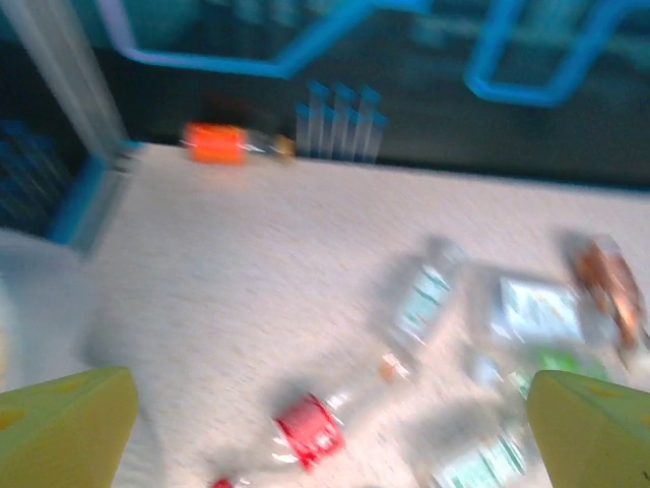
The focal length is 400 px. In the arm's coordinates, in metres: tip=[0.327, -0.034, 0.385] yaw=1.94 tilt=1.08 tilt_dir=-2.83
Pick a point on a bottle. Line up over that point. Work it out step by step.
Bottle: pixel (310, 431)
Where the gripper would land: (292, 486)
Gap right in the image ≈ 0.013 m
Gap up in the image ≈ 0.041 m
Image right, in the arm's axes = (cos(yaw), sin(yaw)) = (cos(1.94), sin(1.94)) = (-0.361, 0.933)
Image up, in the arm's axes = (-sin(yaw), cos(yaw)) = (-0.933, -0.361)
Move = gap right × image right + gap up × image up = 0.013 × (-0.361, 0.933) + 0.041 × (-0.933, -0.361) = (-0.043, -0.003) m
New position = tip + move = (0.327, -0.034) + (-0.043, -0.003) = (0.284, -0.037) m
Distance to move = √((-0.043)² + (-0.003)²) = 0.043 m
Lined up to begin with (within 0.02 m)? 0.043 ≥ 0.02, so no
